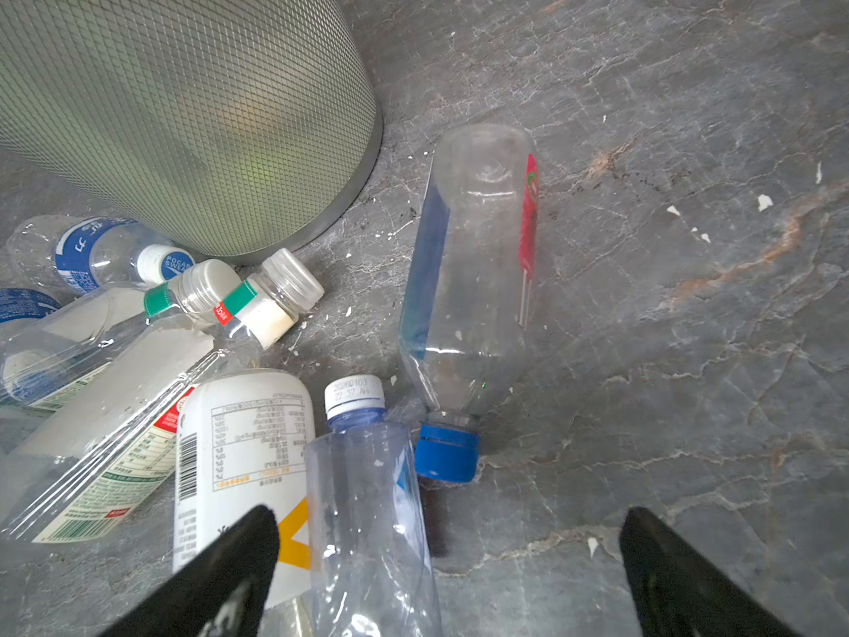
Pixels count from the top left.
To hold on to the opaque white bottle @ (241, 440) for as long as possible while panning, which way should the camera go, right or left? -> left
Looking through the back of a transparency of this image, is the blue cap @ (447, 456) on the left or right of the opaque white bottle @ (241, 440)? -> left
